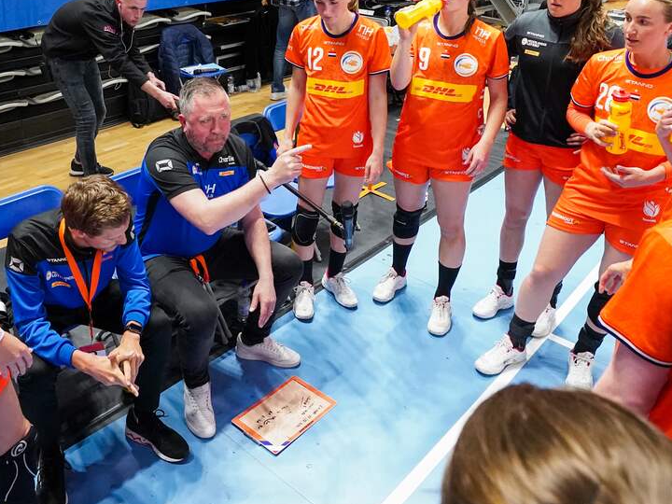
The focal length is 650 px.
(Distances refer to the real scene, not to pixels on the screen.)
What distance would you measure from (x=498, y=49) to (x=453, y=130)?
47cm

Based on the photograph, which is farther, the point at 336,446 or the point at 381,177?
the point at 381,177

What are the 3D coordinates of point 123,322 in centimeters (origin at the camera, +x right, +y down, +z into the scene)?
(-87, 29, 271)

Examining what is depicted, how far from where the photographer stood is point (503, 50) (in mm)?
3304

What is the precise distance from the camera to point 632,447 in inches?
26.0

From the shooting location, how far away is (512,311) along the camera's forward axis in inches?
158

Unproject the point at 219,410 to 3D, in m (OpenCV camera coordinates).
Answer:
(-0.56, 0.77, 3.21)

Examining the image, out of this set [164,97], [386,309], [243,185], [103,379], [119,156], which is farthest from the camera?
[119,156]

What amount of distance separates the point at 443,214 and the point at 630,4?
1.43m

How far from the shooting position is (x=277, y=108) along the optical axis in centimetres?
445

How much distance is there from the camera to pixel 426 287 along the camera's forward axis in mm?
4224

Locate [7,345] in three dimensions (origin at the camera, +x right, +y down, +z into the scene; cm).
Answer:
(-104, 30, 211)

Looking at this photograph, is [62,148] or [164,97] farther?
[62,148]

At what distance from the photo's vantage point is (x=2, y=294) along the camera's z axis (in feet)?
9.96

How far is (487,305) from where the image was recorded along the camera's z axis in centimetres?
392

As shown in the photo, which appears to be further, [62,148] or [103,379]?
[62,148]

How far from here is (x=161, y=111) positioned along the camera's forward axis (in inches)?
292

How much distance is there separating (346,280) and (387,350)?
0.79 meters

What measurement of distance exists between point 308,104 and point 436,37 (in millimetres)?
811

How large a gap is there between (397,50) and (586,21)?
95 centimetres

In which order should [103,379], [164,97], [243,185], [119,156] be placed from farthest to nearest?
1. [119,156]
2. [164,97]
3. [243,185]
4. [103,379]

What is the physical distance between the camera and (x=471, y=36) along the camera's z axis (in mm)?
3308

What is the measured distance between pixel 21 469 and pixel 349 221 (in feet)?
7.59
